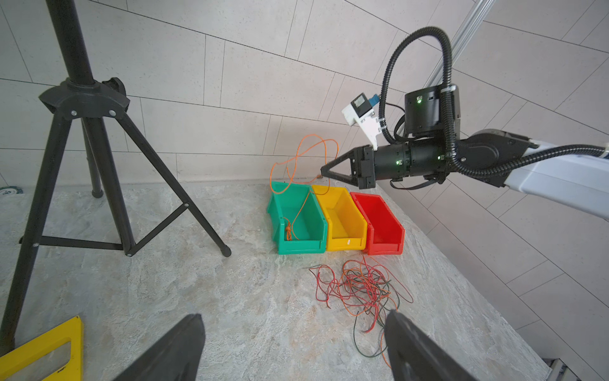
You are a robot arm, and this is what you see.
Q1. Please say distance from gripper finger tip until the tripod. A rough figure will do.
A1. Close to 29 cm.

